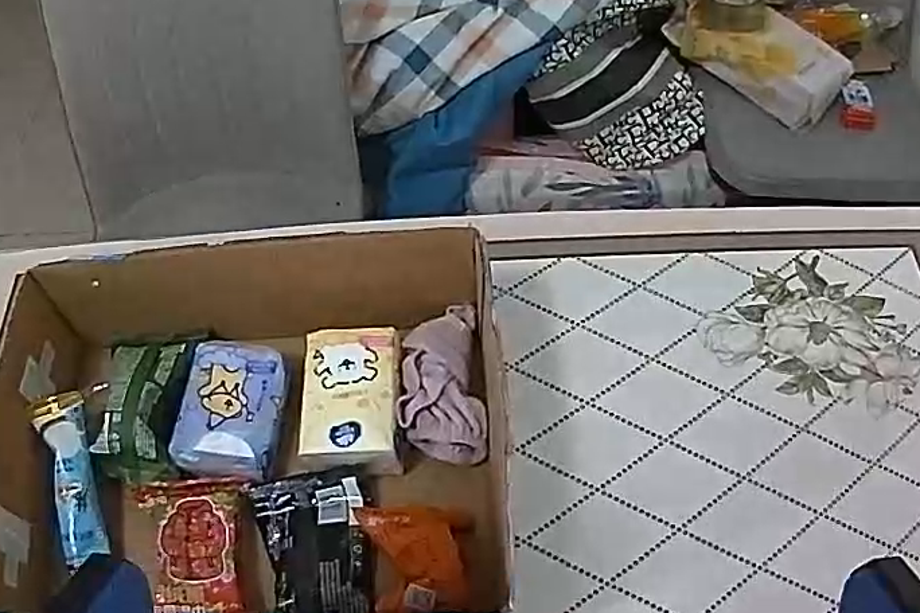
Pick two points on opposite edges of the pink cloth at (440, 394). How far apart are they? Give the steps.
Actual size ≈ 9.9 cm
Edges: (434, 317), (447, 462)
Size in pixels = √((447 - 434)² + (462 - 317)²) = 146 px
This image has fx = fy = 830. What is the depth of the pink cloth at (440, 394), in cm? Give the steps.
Depth = focal length × actual size / size in pixels = 830 × 9.9 / 146 = 56.3 cm
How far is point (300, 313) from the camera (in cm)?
57.9
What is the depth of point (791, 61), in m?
1.086
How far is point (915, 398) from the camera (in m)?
0.576
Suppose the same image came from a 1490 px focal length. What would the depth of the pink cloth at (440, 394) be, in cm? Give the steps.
Depth = focal length × actual size / size in pixels = 1490 × 9.9 / 146 = 101.0 cm
